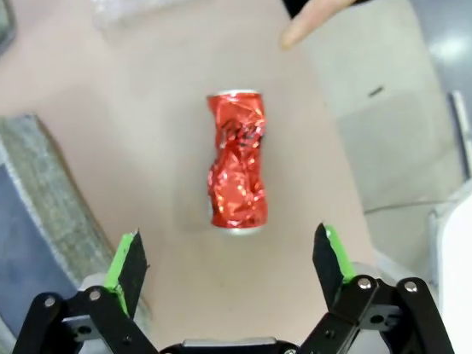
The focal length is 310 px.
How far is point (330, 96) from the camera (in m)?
1.225
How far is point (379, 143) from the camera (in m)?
1.263
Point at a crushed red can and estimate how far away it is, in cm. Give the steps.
Position in the image: (235, 183)
Endpoints: (235, 89), (238, 233)
Size in pixels = sqrt((238 - 235)**2 + (233 - 89)**2) = 144 px
True size ~ 12.2 cm
Distance = focal length * true size / size in pixels = 310 * 12.2 / 144 = 26.3 cm
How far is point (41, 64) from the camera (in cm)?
28.4
